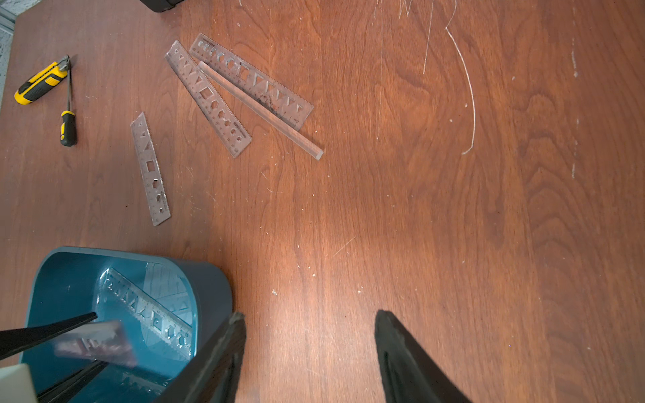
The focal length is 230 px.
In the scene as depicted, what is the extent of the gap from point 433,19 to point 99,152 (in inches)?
18.49

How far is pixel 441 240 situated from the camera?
7.56 inches

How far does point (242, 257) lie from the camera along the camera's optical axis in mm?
248

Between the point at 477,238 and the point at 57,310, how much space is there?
18.38 inches

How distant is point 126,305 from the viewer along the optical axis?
290 mm

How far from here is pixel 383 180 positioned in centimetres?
21.2

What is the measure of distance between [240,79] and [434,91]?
218 millimetres

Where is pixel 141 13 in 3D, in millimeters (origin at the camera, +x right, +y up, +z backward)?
(-273, 274, -357)

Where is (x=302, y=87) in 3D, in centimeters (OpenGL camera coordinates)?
(-1.3, 11.6, -25.1)

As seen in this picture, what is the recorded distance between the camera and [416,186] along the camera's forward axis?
0.203 meters

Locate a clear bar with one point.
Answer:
[260,109]

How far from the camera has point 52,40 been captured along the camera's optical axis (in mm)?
431

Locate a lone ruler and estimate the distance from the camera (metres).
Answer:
(150, 167), 0.307 metres

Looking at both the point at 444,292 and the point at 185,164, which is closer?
the point at 444,292

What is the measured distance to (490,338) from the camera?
175 mm

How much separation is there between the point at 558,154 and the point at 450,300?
0.135 metres

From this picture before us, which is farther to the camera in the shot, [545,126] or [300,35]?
[300,35]

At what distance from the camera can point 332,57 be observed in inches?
9.59

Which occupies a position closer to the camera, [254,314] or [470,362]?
[470,362]
